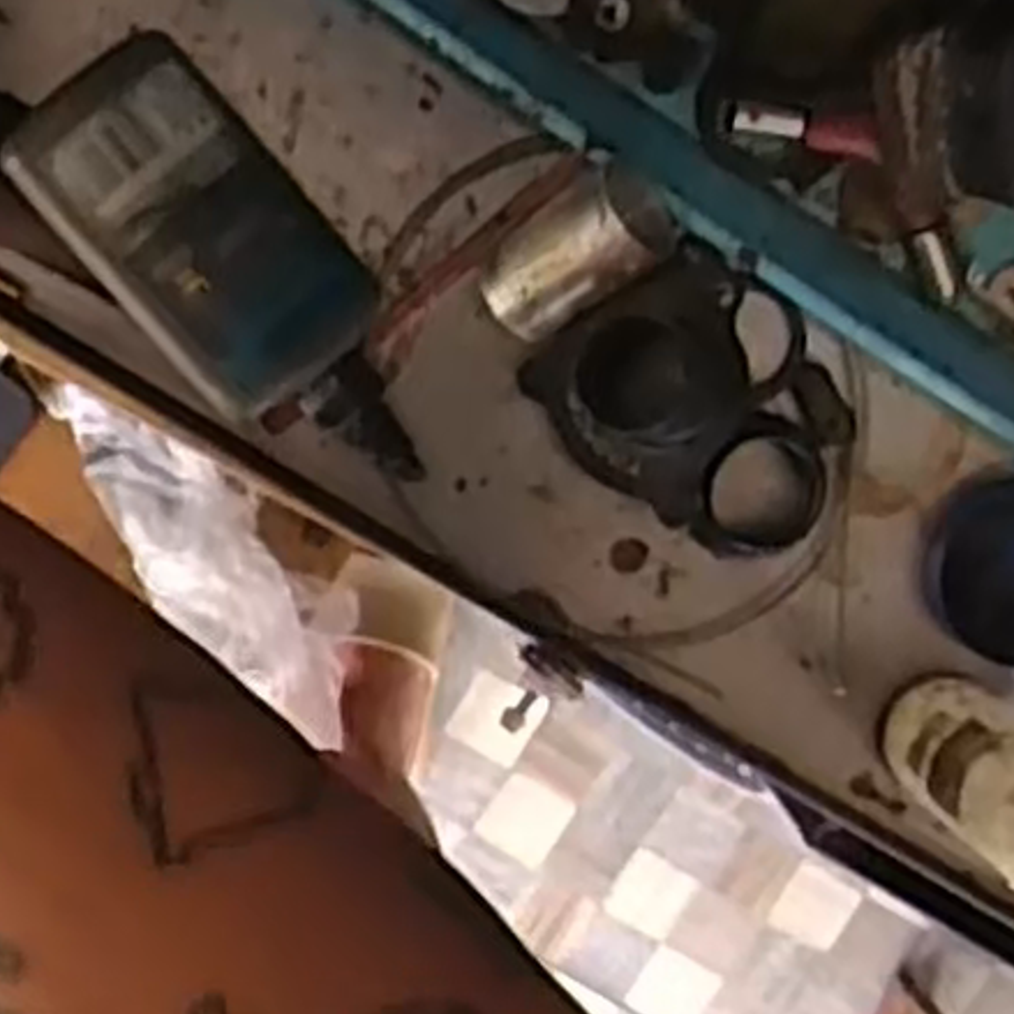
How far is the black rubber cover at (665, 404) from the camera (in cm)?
47.4
